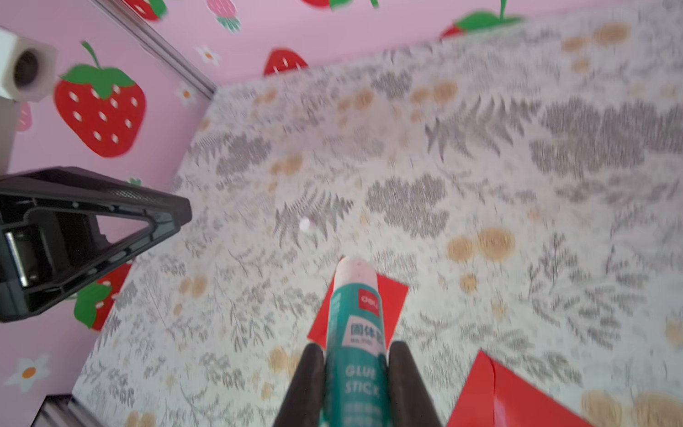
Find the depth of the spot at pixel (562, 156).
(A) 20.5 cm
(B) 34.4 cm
(B) 34.4 cm
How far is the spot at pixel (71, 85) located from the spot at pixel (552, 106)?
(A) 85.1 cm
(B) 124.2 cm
(A) 85.1 cm
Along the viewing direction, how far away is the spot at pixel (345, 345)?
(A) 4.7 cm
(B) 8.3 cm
(B) 8.3 cm
